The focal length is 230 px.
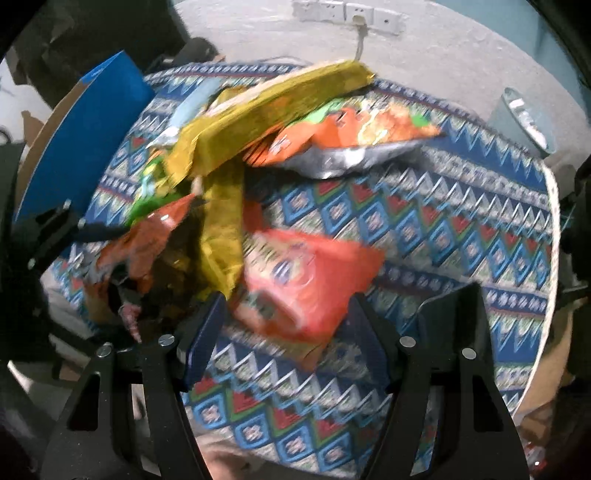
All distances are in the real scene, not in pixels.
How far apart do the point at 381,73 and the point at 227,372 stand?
908 mm

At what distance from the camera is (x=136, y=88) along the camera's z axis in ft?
0.786

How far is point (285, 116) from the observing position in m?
0.156

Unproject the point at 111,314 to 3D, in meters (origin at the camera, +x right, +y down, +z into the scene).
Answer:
(-0.112, 0.048, 0.108)

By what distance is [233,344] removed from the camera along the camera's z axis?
17.2 cm

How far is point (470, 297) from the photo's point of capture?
150mm

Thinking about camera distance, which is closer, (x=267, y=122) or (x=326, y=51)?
(x=267, y=122)

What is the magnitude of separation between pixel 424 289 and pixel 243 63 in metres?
0.345

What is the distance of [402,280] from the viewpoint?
0.576 ft

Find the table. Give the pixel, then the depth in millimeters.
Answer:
[443, 236], 176 millimeters

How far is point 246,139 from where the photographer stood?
14.6 centimetres

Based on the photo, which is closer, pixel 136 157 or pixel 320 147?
pixel 320 147

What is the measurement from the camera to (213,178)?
158 mm

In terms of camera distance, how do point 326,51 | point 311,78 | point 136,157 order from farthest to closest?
point 326,51
point 136,157
point 311,78

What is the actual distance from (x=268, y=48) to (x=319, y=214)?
0.854m

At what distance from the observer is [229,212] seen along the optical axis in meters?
0.162

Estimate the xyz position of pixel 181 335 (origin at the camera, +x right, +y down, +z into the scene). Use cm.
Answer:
(-4.1, 3.8, 7.6)

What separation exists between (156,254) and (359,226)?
0.528ft
